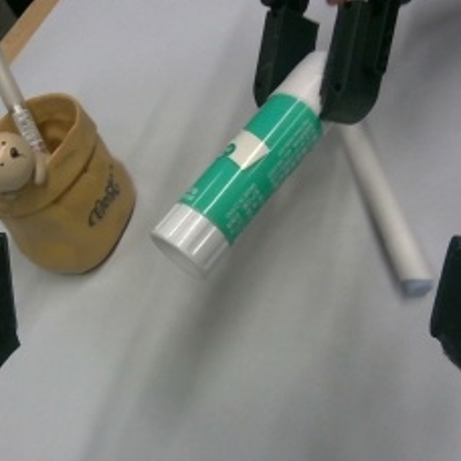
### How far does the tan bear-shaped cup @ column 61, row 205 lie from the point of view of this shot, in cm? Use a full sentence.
From the viewpoint of this photo, the tan bear-shaped cup @ column 61, row 205 is 23.4 centimetres away.

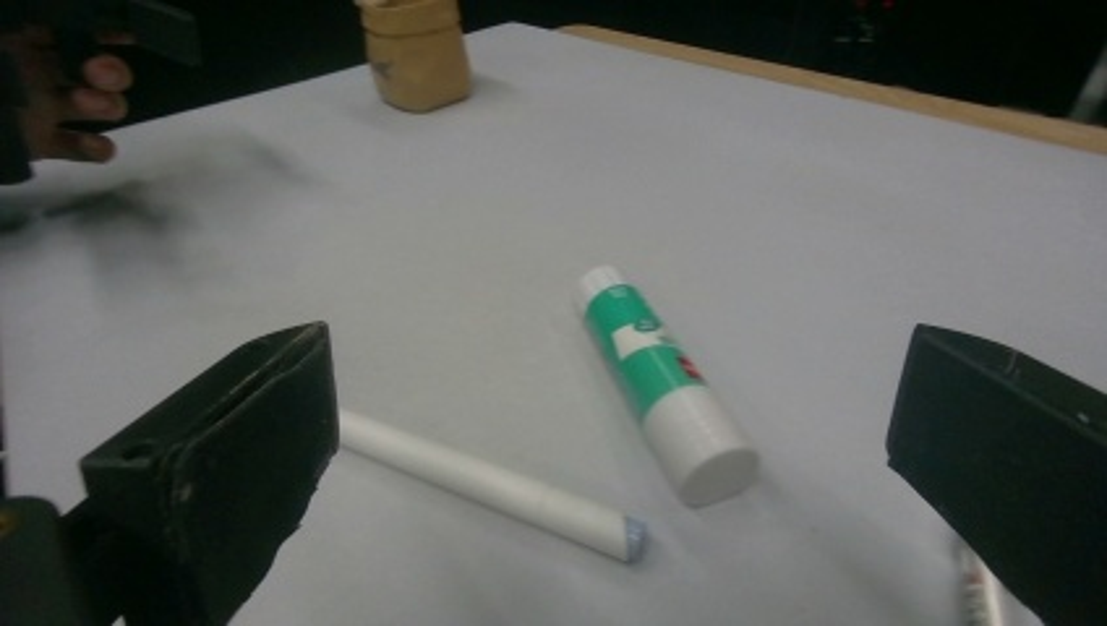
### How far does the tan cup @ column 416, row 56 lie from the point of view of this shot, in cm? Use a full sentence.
From the viewpoint of this photo, the tan cup @ column 416, row 56 is 42.0 centimetres away.

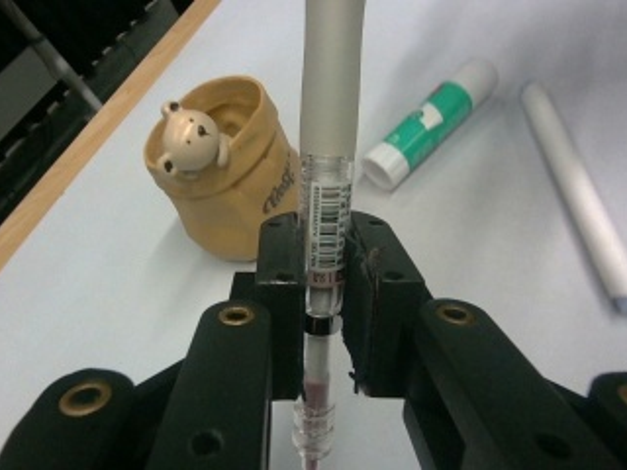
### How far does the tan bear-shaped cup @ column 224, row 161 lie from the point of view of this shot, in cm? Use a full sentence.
From the viewpoint of this photo, the tan bear-shaped cup @ column 224, row 161 is 20.5 centimetres away.

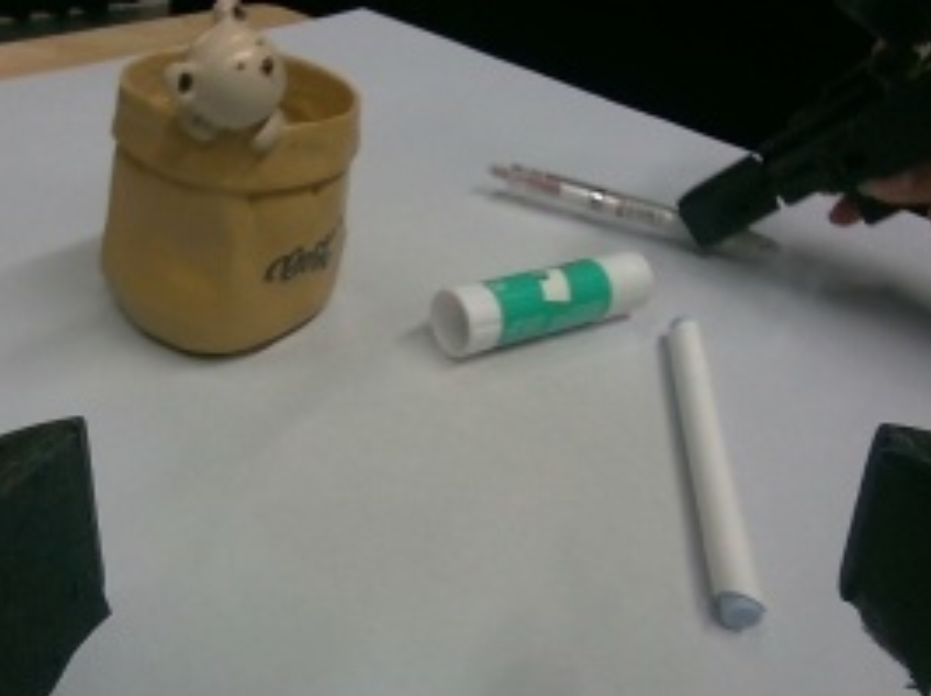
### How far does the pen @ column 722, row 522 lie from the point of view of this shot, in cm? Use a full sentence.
From the viewpoint of this photo, the pen @ column 722, row 522 is 22.4 centimetres away.

